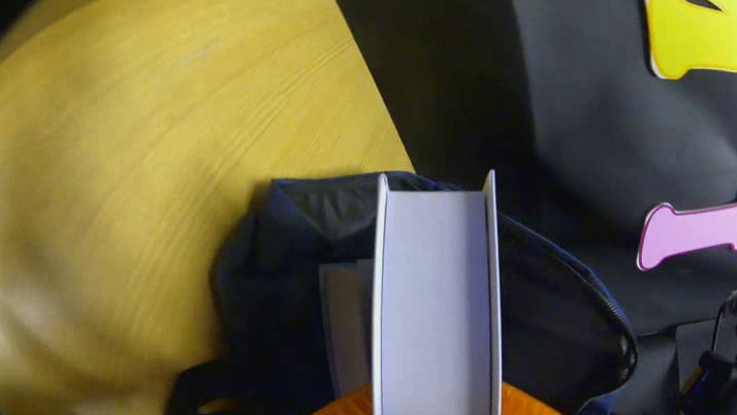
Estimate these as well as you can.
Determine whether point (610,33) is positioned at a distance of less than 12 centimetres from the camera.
no

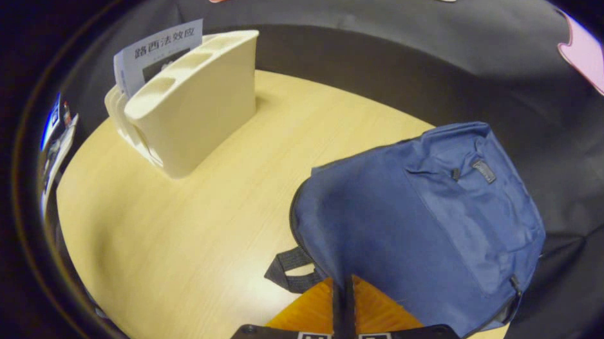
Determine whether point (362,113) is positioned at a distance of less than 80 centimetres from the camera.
yes

